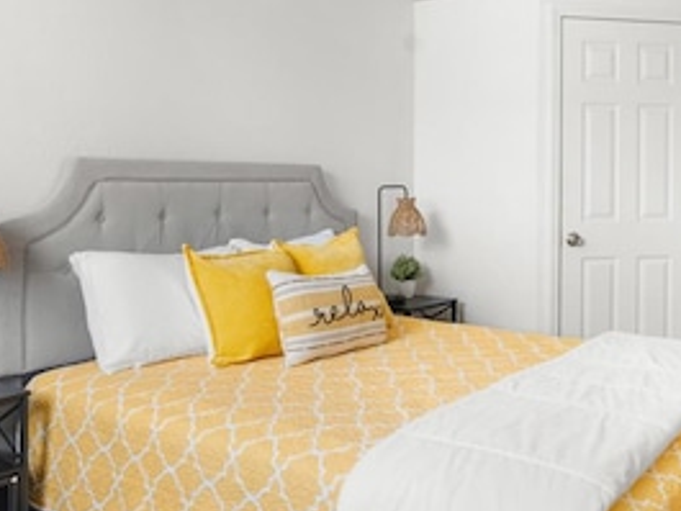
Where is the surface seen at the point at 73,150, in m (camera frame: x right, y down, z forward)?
(-0.93, -0.39, 3.05)

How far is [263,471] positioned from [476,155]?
2.56 m

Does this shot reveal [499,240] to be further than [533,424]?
Yes

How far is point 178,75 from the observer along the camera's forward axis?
131 inches

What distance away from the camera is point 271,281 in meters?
2.88

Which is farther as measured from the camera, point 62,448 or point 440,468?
point 62,448

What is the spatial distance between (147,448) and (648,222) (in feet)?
9.05

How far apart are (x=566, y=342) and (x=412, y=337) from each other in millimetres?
591

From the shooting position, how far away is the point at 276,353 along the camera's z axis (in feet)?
9.39

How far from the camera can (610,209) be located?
3.93m

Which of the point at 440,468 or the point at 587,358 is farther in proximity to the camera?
the point at 587,358

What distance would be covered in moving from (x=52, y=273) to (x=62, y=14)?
0.92 meters

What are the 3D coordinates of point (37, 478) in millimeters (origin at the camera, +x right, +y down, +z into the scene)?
(-872, 654, 2675)

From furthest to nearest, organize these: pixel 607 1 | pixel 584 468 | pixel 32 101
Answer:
pixel 607 1 → pixel 32 101 → pixel 584 468

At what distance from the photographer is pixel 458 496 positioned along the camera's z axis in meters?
1.60

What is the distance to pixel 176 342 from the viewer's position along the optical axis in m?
2.84

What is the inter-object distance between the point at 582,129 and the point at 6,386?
2.72m

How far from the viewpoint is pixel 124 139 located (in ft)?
10.5

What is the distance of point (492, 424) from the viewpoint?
185cm

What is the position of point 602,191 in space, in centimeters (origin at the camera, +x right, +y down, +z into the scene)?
(136, -33, 391)

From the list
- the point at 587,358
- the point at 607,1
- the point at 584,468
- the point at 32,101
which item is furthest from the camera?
the point at 607,1

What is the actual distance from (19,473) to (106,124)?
4.09 ft

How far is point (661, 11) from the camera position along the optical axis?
3.81m
